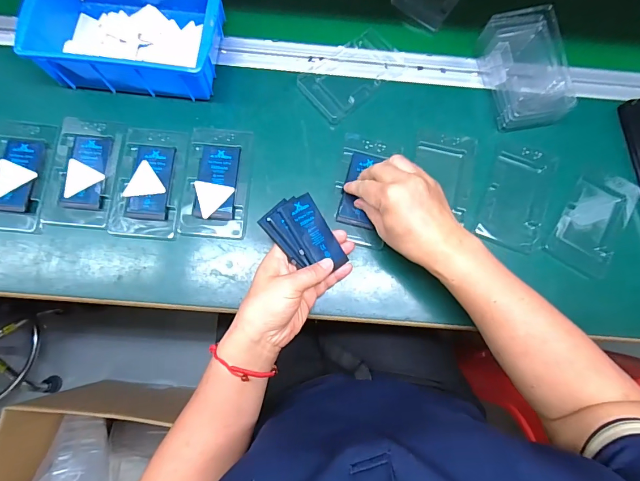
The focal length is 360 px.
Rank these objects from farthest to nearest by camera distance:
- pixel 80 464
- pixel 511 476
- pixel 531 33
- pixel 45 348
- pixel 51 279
1. pixel 45 348
2. pixel 80 464
3. pixel 531 33
4. pixel 51 279
5. pixel 511 476

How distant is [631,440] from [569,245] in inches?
8.52

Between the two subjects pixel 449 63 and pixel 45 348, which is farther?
pixel 45 348

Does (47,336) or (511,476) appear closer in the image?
(511,476)

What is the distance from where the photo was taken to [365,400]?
0.365m

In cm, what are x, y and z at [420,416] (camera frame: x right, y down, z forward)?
(8.7, 15.2, 31.5)

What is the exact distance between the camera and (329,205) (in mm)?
417

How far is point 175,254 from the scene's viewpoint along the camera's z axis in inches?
15.82

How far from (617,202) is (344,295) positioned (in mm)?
343

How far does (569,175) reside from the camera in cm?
43.3

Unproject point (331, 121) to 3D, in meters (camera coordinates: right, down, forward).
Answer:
(0.013, -0.142, 0.433)

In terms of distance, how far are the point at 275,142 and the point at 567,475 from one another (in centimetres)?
39.0

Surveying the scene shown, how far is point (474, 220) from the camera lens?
42.1cm

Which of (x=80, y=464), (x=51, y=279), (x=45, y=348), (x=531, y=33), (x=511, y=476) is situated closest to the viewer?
(x=511, y=476)

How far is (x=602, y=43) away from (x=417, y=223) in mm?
715

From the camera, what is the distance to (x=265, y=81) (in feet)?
1.468

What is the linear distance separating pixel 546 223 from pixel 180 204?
0.422 metres

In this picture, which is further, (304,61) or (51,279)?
(304,61)

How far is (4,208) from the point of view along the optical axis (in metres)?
0.396

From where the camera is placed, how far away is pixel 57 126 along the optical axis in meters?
0.421

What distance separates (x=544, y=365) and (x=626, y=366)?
611mm

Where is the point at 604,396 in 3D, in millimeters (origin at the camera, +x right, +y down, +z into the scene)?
(241, 133, 308)

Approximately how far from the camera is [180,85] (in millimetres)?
397
